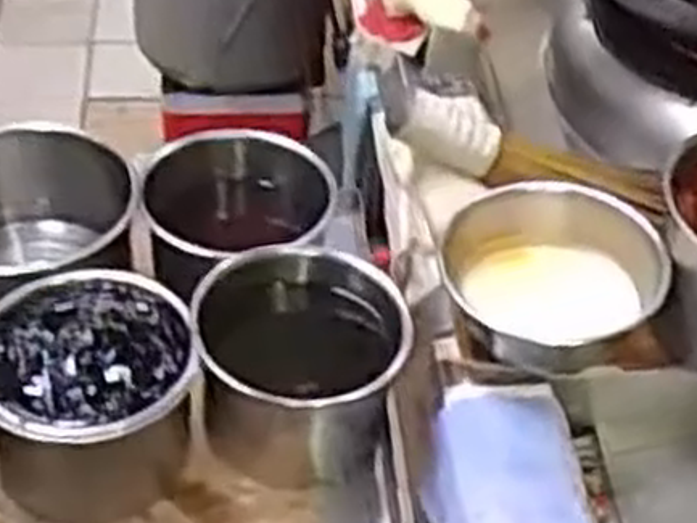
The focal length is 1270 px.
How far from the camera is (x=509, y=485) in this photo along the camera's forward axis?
2.873 feet

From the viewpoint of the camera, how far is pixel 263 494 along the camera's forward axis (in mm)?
917

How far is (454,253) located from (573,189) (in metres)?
0.115

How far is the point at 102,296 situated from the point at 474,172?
0.345 m

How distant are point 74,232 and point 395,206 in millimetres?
328

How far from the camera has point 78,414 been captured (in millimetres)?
837

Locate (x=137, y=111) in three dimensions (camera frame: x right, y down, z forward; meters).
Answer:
(-0.449, -0.321, 2.756)

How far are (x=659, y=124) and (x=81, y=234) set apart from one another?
1.933ft

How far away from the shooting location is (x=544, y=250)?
1.017 meters

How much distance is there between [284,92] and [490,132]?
96.4 centimetres

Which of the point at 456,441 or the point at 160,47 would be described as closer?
the point at 456,441

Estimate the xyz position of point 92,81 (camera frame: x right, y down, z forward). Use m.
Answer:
(-0.560, -0.396, 2.835)

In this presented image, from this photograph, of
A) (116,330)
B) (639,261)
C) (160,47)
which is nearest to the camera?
(116,330)

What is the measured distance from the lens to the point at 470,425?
0.915m

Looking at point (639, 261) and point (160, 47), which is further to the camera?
point (160, 47)

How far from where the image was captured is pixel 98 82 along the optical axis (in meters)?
2.818

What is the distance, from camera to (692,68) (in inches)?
47.81

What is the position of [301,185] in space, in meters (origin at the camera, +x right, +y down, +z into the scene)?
(-0.038, -0.063, 1.067)

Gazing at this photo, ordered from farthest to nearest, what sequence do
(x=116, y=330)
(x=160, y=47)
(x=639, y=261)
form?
(x=160, y=47)
(x=639, y=261)
(x=116, y=330)

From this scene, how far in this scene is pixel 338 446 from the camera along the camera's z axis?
982mm

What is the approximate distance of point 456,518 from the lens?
2.903 ft

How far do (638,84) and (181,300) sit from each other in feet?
1.931
